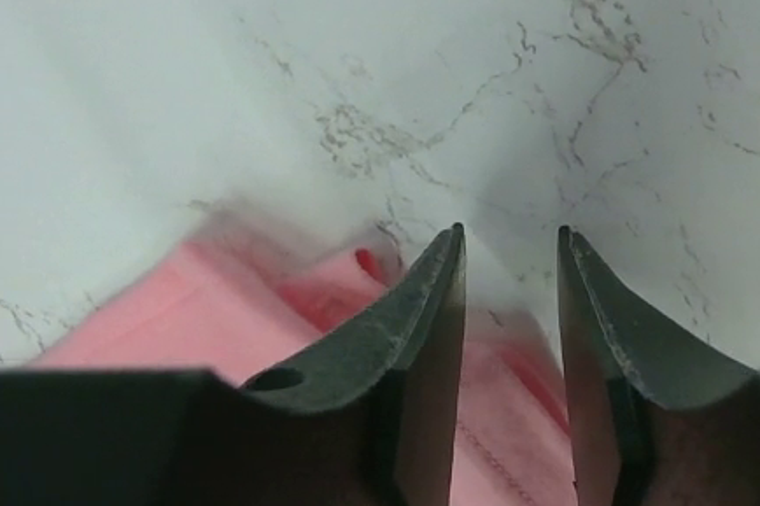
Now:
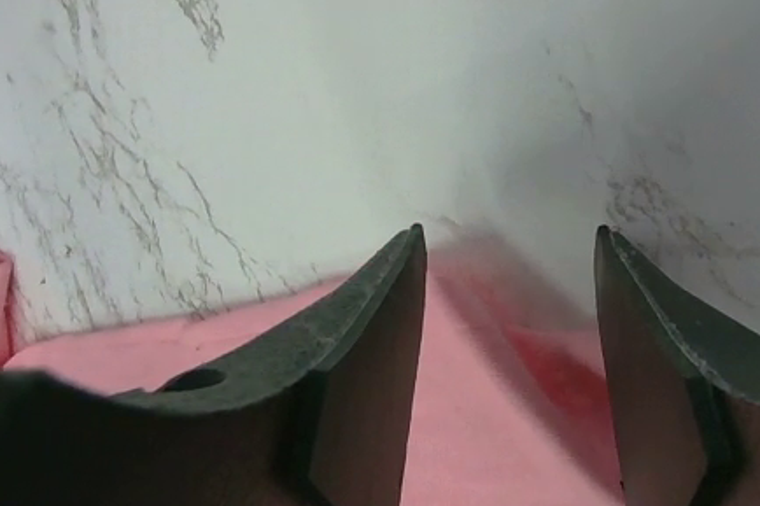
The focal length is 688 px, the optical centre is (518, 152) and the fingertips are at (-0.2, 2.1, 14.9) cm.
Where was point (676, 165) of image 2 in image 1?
[363, 85]
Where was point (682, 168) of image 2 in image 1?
[367, 86]
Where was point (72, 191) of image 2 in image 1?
out of view
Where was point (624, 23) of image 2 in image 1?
out of view
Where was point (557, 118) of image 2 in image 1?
[262, 75]
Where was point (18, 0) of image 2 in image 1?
out of view
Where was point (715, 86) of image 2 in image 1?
[372, 9]
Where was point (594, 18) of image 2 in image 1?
out of view
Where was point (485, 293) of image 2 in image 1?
[246, 257]
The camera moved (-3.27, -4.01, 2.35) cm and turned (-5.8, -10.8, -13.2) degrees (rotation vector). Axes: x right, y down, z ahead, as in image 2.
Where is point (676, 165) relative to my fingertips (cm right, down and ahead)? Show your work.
Same point in image 1: (363, 85)
Lens distortion: small
Corrected for the turn = (363, 85) rotated by (5.8, 10.8, 13.2) degrees = (520, -2)
Shift in y = -2 − 165 = -167 px
Pixels from centre = -2 − 152 = -154 px
Depth = (focal length × move down − pixels from centre × move ahead) / shift = (688 × (-4.01) − (-154) × 2.35) / (-167) = (-2758.88 − (-361.9)) / (-167) = -2396.98 / (-167) = 14.4 cm
Right of the camera = (x − centre x) × depth / focal length = (676 − 518) × 14.4 / 688 = 3.3 cm
Down from the camera = (y − centre y) × depth / focal length = (165 − 152) × 14.4 / 688 = 0.3 cm
From the fingertips = (right, down, depth) − fingertips = (3.3, 0.3, 14.4) − (-0.2, 2.1, 14.9) = (3.5, -1.8, -0.5) cm
Between the fingers? maybe
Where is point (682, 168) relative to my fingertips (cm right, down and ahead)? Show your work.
Same point in image 1: (367, 86)
Lens distortion: small
Corrected for the turn = (367, 86) rotated by (5.8, 10.8, 13.2) degrees = (523, -1)
Shift in y = -1 − 168 = -169 px
Pixels from centre = -1 − 152 = -153 px
Depth = (focal length × move down − pixels from centre × move ahead) / shift = (688 × (-4.01) − (-153) × 2.35) / (-169) = (-2758.88 − (-359.55)) / (-169) = -2399.33 / (-169) = 14.2 cm
Right of the camera = (x − centre x) × depth / focal length = (682 − 518) × 14.2 / 688 = 3.4 cm
Down from the camera = (y − centre y) × depth / focal length = (168 − 152) × 14.2 / 688 = 0.3 cm
From the fingertips = (right, down, depth) − fingertips = (3.4, 0.3, 14.2) − (-0.2, 2.1, 14.9) = (3.6, -1.8, -0.7) cm
Between the fingers? maybe
